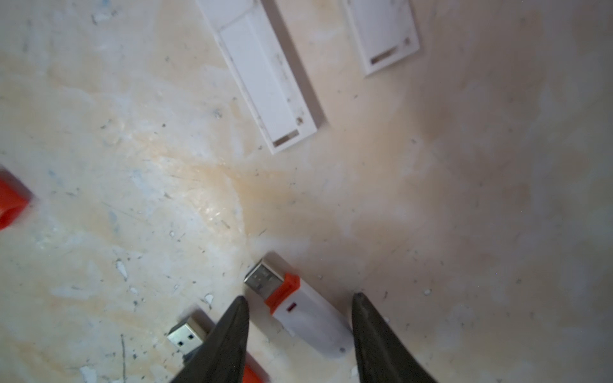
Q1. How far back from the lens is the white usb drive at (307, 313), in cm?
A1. 9.3 centimetres.

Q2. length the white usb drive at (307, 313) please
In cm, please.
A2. 5.6 centimetres.

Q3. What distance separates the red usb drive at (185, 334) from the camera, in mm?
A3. 95 millimetres.

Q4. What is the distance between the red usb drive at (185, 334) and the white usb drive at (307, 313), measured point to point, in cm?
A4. 5.5 centimetres.

